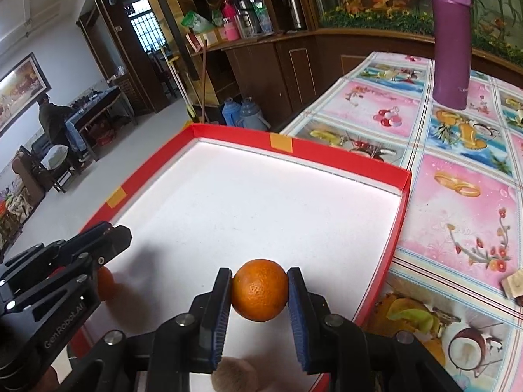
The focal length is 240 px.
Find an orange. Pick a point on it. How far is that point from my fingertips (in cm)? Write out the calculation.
Where the fingertips would meet: at (259, 281), depth ≈ 12.9 cm
Orange: at (259, 294), depth ≈ 10.6 cm
Forward = object depth − fingertip depth = 10.6 − 12.9 = -2.3 cm
Right of the fingertips ≈ 0.0 cm
Down from the fingertips ≈ 0.0 cm
Total distance = √(forward² + right² + down²) = √((-2.3)² + 0.0² + 0.0²) = 2.3 cm
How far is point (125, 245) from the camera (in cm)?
16.1
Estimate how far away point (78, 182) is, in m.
2.520
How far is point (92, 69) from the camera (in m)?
3.108
